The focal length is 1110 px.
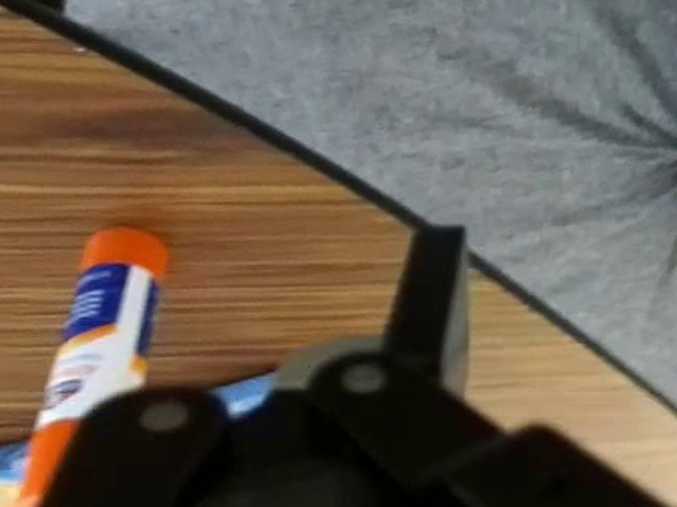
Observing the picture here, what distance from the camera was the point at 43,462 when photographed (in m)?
0.356

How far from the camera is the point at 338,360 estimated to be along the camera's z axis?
0.120 metres

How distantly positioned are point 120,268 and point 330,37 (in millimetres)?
551

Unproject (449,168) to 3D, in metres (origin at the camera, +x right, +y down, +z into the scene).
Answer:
(0.102, -0.078, 1.029)

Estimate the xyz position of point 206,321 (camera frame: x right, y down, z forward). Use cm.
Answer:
(-4.9, 2.6, 45.5)

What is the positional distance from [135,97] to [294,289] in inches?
4.11

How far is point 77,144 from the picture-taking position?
0.387 meters

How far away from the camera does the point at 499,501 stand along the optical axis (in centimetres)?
9.0

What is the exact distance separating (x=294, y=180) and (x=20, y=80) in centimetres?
9.1

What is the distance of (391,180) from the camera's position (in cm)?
104.5

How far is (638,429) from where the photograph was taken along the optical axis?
0.506 meters

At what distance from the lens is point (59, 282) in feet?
1.447

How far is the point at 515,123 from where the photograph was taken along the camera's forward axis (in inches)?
38.70

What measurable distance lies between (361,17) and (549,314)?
50.5cm

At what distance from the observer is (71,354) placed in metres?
0.381

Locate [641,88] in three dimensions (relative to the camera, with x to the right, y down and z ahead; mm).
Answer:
(266, -145, 948)

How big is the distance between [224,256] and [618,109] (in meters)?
0.628

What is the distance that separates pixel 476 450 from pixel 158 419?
0.103ft
